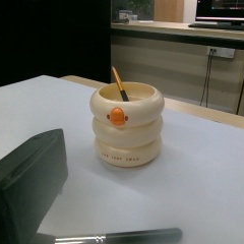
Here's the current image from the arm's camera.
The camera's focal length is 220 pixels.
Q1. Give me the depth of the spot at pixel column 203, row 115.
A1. 49.0 centimeters

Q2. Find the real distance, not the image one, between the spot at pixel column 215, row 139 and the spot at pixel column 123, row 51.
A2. 156.1 centimeters

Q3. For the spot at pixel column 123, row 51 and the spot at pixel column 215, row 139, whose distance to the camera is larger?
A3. The spot at pixel column 123, row 51

